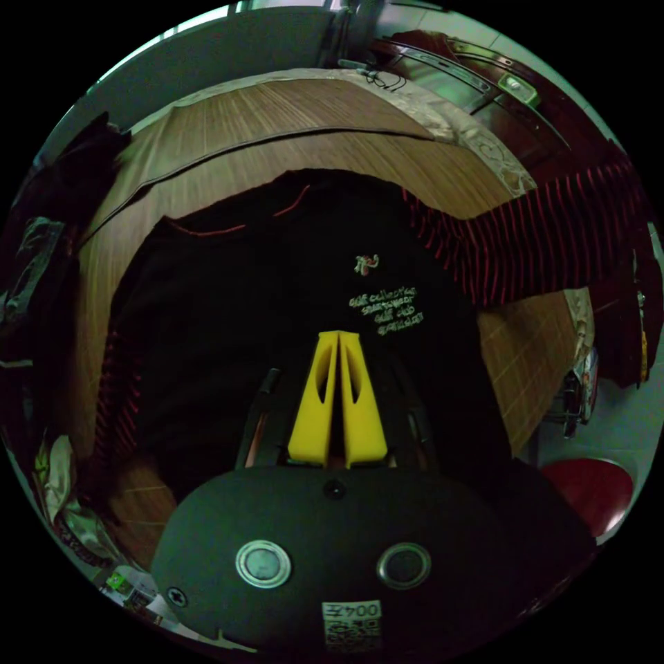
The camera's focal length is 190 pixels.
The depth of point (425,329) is 27.0 cm.
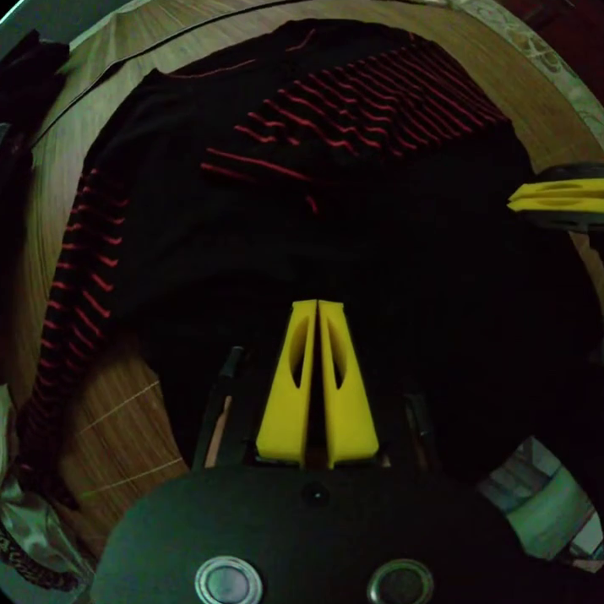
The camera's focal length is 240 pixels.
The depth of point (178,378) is 19.9 cm.
